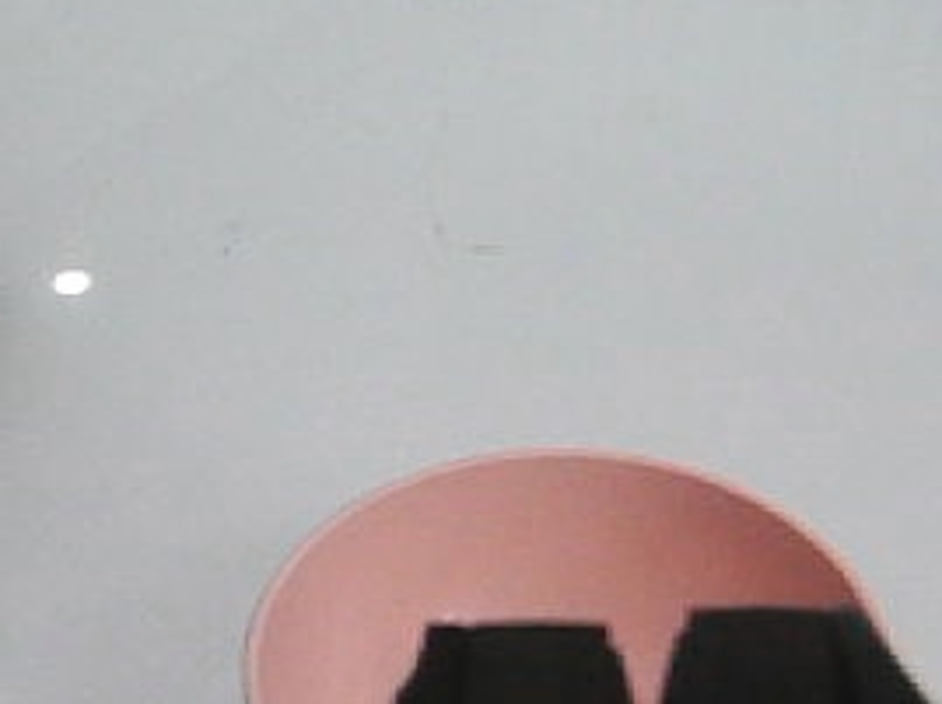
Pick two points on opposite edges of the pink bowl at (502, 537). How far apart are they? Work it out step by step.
Physical size ~ 13.8 cm
Edges: (247, 693), (804, 528)
Size in pixels = sqrt((804 - 247)**2 + (693 - 528)**2) = 581 px
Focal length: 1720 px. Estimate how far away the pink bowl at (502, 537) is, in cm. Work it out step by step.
Depth = focal length * physical size / size in pixels = 1720 * 13.8 / 581 = 40.9 cm
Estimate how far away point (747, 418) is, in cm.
54.0
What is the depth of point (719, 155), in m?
0.699
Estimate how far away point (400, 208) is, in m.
0.645
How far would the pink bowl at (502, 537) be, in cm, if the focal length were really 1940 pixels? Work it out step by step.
Depth = focal length * physical size / size in pixels = 1940 * 13.8 / 581 = 46.1 cm
